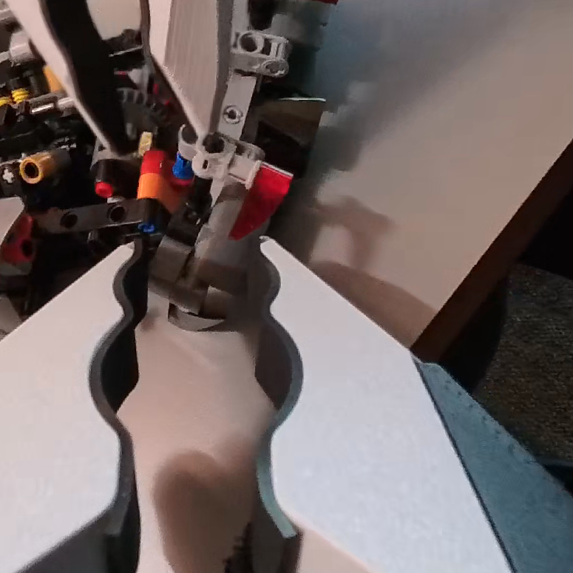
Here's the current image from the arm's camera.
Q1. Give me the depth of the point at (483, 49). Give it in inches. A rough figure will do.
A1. 7 in

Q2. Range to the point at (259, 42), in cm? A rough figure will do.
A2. 16 cm

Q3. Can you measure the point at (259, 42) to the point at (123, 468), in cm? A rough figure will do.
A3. 12 cm

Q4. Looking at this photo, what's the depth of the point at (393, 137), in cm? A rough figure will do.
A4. 18 cm

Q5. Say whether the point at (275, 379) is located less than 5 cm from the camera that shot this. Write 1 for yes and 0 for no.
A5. 0

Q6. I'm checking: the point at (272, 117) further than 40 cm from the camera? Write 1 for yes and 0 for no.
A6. 0

